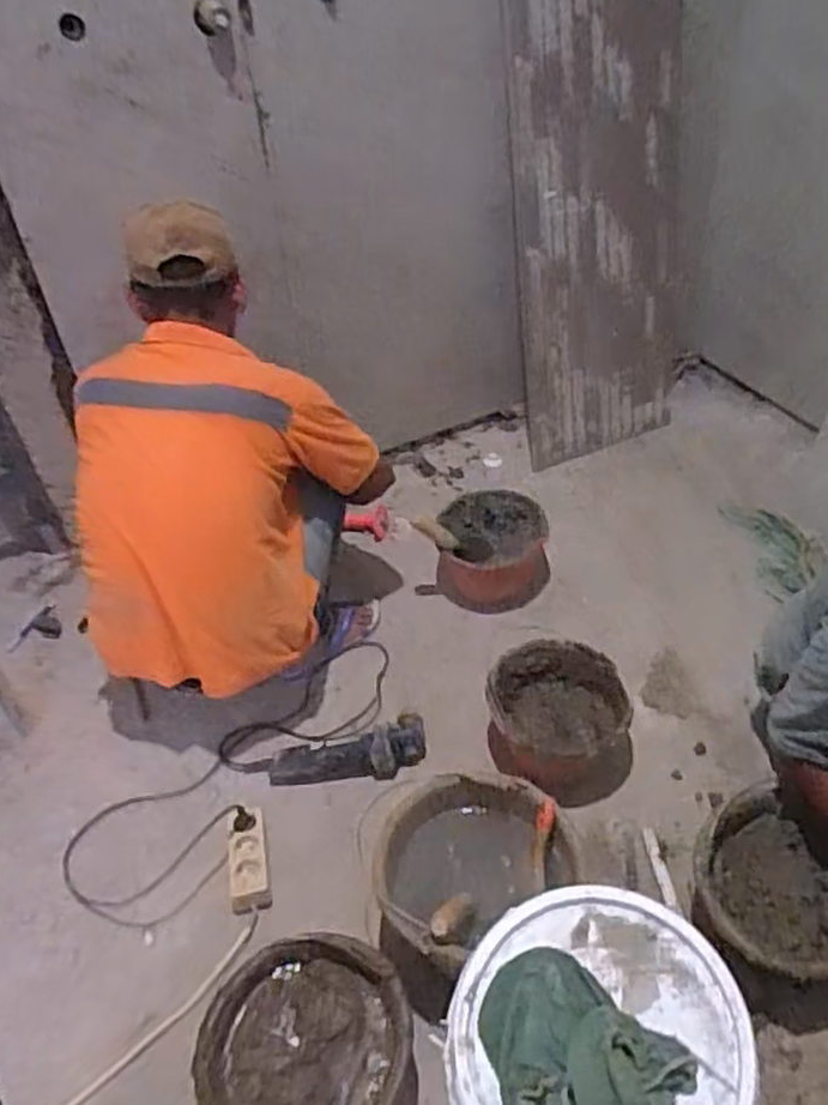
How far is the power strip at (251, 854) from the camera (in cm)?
132.4
